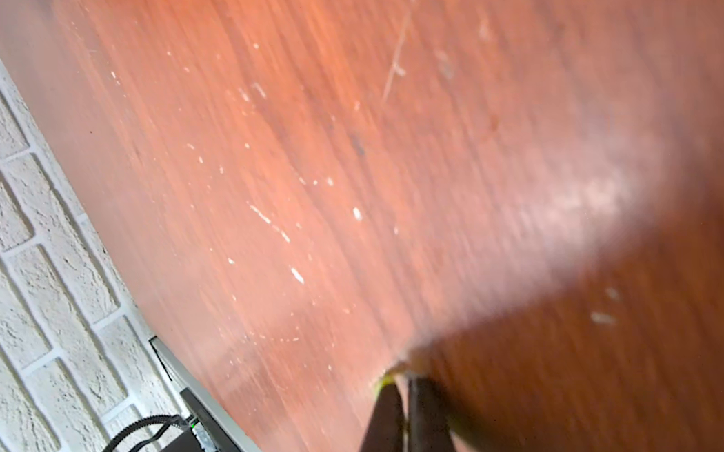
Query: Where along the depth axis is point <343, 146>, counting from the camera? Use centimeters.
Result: 7.9 cm.
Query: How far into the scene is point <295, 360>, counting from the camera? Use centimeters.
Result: 17.1 cm.
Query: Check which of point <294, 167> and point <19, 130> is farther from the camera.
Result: Point <19, 130>.
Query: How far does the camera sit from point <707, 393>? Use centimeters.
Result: 4.8 cm.
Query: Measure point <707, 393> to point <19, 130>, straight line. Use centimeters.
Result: 85.8 cm.
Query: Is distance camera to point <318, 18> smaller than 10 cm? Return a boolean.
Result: True
